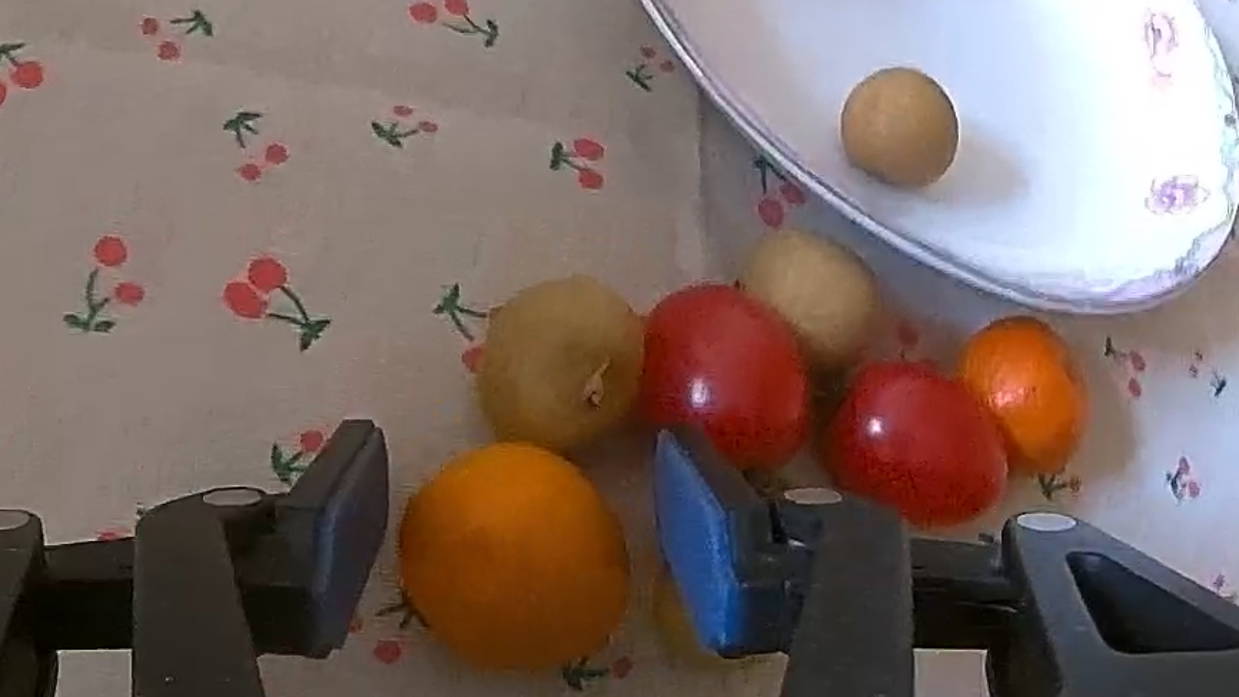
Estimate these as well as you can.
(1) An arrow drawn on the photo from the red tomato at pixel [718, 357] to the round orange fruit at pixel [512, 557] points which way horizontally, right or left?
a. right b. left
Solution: b.
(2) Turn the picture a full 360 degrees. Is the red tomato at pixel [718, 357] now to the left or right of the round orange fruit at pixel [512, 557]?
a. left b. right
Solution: b.
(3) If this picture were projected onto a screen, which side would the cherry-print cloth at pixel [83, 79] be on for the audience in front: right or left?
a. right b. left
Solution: b.
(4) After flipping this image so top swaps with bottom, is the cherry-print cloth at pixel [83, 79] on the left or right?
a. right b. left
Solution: b.
